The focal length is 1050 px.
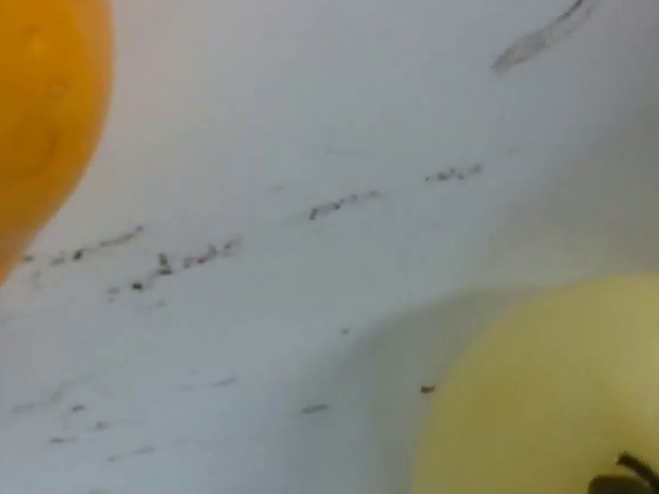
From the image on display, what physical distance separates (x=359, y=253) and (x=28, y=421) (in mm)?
52

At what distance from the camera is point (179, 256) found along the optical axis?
14.3cm

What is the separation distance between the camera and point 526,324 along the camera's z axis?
0.426ft

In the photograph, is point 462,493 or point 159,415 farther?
point 159,415

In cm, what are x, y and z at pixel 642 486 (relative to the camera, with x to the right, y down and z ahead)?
(3.3, 2.5, 11.1)

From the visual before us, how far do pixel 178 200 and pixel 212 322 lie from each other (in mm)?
18

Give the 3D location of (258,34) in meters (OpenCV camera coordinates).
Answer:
(-0.010, -0.028, 0.140)

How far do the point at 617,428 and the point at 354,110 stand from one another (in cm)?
5.5

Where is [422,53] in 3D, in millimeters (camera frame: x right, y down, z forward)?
(12, -26, 141)

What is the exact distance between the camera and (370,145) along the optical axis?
14.2cm

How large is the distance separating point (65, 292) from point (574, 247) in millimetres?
70

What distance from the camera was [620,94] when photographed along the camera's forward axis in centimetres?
14.2

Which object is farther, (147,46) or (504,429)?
(147,46)

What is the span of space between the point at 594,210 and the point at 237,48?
5.3 centimetres

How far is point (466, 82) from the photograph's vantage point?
0.141 meters

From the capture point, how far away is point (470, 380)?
0.424 feet

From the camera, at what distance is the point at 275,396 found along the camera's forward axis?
145mm

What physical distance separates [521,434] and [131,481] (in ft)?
0.192

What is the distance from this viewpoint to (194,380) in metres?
0.145

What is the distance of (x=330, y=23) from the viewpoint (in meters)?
0.140

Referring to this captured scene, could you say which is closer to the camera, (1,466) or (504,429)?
(504,429)
